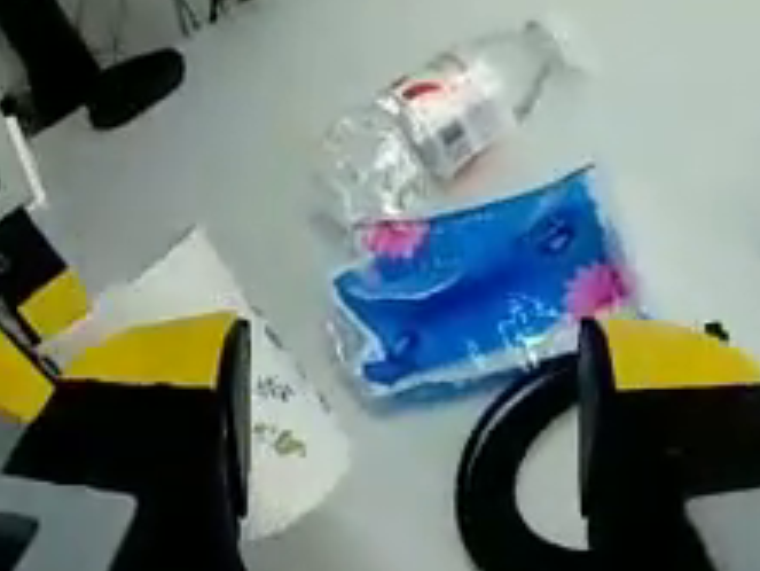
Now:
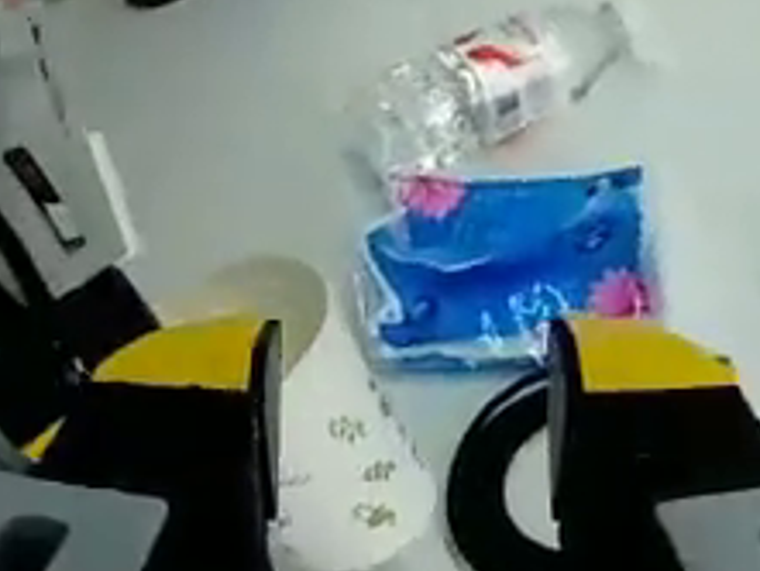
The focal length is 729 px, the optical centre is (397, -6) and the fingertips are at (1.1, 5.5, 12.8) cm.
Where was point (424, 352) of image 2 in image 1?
[413, 383]
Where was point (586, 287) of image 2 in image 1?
[560, 287]
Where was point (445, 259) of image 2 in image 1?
[414, 288]
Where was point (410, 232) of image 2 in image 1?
[380, 272]
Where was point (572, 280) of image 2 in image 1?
[545, 284]
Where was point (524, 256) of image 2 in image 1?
[491, 268]
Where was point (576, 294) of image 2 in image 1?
[551, 296]
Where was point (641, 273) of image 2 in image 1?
[611, 261]
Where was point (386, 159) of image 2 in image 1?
[348, 212]
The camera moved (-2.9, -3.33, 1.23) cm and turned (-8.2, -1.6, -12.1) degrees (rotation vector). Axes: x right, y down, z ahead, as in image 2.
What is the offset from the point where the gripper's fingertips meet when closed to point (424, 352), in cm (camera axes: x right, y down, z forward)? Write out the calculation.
Same point in image 1: (413, 383)
Lens distortion: noticeable, but triangulation still works here
Corrected for the turn = (413, 383) rotated by (8.2, 1.6, 12.1) degrees = (365, 255)
Disparity in y = 255 - 352 = -97 px
Pixels from centre = 255 - (-6) = 261 px
Depth = (focal length * move down - pixels from centre * move ahead) / disparity = (729 * (-3.33) - 261 * 1.23) / (-97) = (-2427.57 - 321.03) / (-97) = -2748.6 / (-97) = 28.3 cm
Right of the camera ~ 1.1 cm
Down from the camera ~ 15.2 cm
Offset = (right, down, depth) - fingertips = (1.1, 15.2, 28.3) - (1.1, 5.5, 12.8) = (0.0, 9.7, 15.5) cm
Would the fingertips close on that exact spot? no
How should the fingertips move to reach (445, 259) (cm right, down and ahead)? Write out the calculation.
Same point in image 1: (414, 288)
Lens distortion: noticeable, but triangulation still works here
Corrected for the turn = (414, 288) rotated by (8.2, 1.6, 12.1) degrees = (384, 173)
Disparity in y = 173 - 259 = -86 px
Pixels from centre = 173 - (-6) = 179 px
Depth = (focal length * move down - pixels from centre * move ahead) / disparity = (729 * (-3.33) - 179 * 1.23) / (-86) = (-2427.57 - 220.17) / (-86) = -2647.74 / (-86) = 30.8 cm
Right of the camera ~ 2.1 cm
Down from the camera ~ 11.8 cm
Offset = (right, down, depth) - fingertips = (2.1, 11.8, 30.8) - (1.1, 5.5, 12.8) = (1.0, 6.3, 18.0) cm
Would the fingertips close on that exact spot? no
